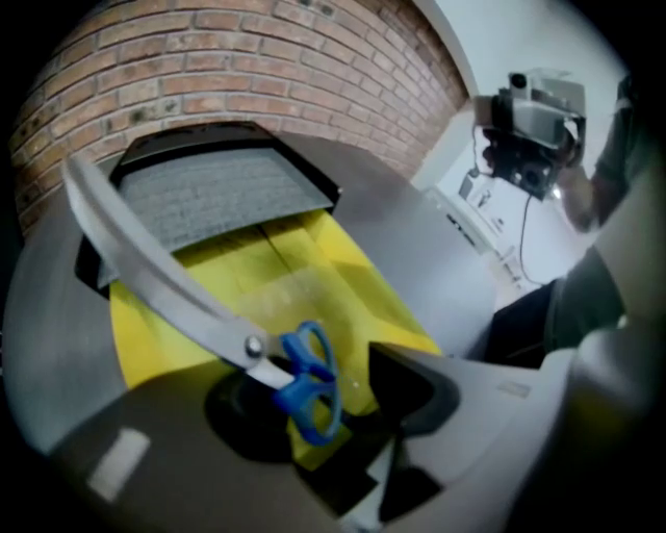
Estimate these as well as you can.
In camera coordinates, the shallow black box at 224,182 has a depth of 11 cm.
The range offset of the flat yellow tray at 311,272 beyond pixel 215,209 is 6 cm.
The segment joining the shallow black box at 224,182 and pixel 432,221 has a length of 48 cm.
